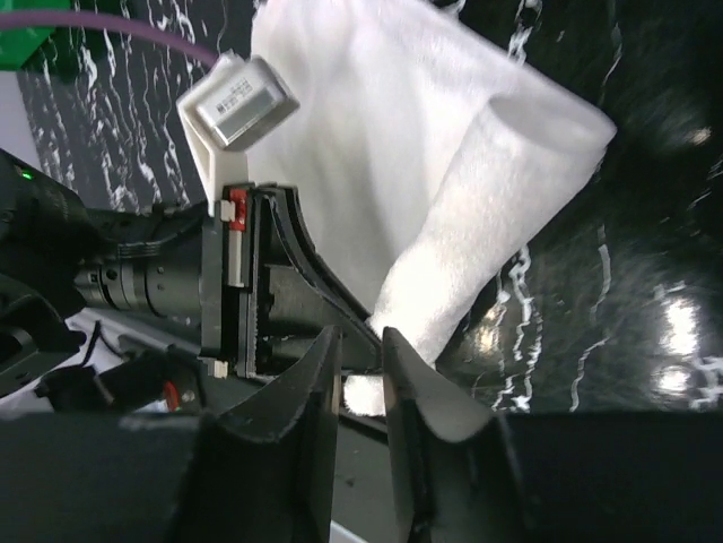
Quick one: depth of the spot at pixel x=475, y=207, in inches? 7.6
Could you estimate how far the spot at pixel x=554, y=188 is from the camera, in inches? 7.6
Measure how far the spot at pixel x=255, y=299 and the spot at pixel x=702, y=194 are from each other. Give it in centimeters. 21.1
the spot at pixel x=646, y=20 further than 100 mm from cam Yes
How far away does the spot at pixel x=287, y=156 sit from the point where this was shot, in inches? 13.3
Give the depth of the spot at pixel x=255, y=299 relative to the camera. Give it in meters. 0.221
